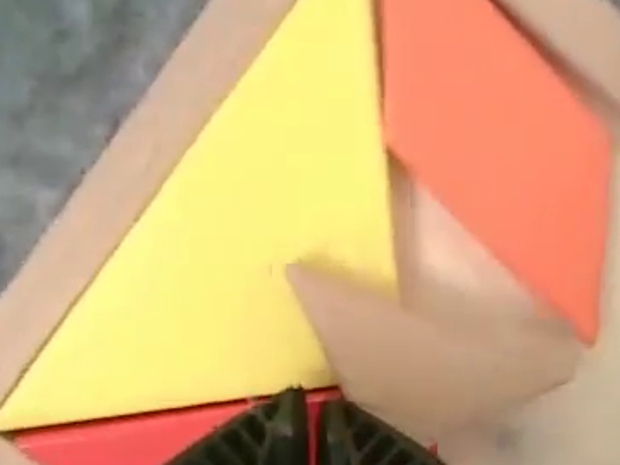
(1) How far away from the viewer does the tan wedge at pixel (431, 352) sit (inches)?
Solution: 5.4
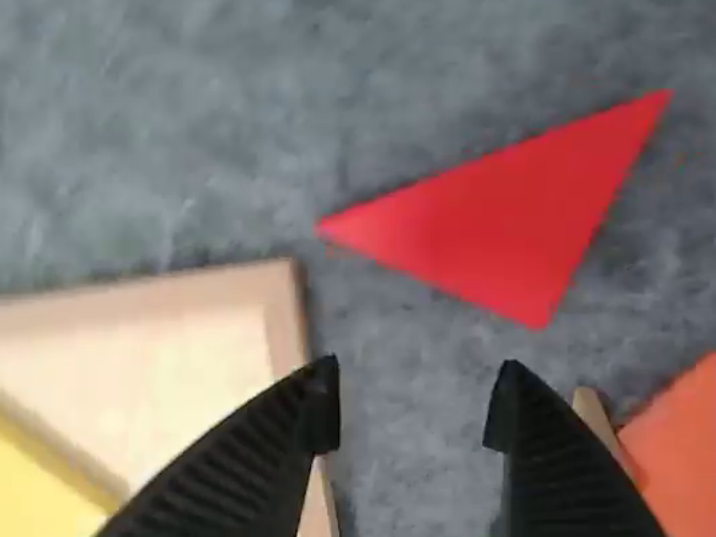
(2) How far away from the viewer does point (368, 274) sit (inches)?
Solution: 6.8
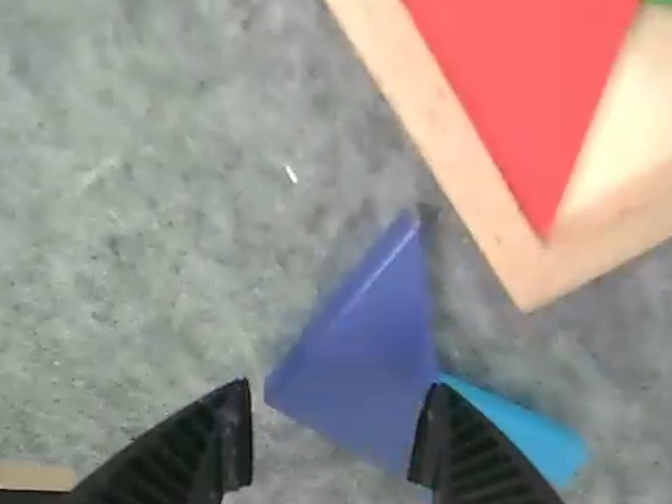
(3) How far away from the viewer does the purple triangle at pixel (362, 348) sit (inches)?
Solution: 5.5
